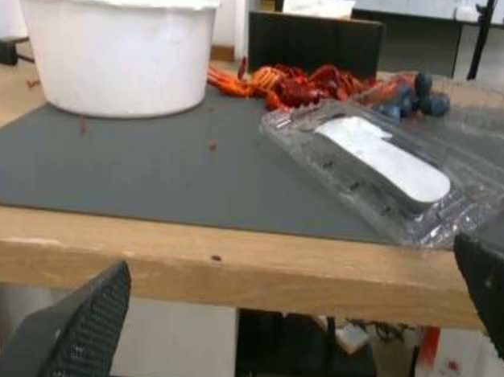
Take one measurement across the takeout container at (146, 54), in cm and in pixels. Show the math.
Real size ≈ 18.4 cm
Endpoints: (32, 45), (209, 60)
Apparent size = √((209 - 32)² + (60 - 45)²) = 178 px
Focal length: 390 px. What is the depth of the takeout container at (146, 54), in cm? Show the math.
Depth = focal length × real size / apparent size = 390 × 18.4 / 178 = 40.3 cm
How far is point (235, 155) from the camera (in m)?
0.352
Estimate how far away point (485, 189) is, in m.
0.276
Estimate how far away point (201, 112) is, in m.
0.452
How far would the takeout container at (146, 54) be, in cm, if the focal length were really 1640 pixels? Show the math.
Depth = focal length × real size / apparent size = 1640 × 18.4 / 178 = 169.5 cm
